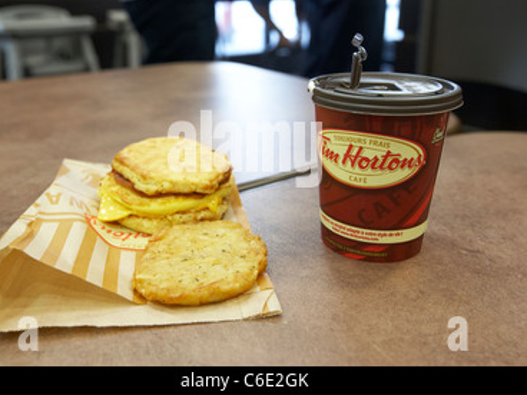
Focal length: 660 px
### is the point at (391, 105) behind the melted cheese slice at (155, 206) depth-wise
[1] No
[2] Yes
[1]

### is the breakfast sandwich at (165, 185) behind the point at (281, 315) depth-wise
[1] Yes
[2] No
[1]

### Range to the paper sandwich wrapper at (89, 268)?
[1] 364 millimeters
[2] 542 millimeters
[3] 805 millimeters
[1]

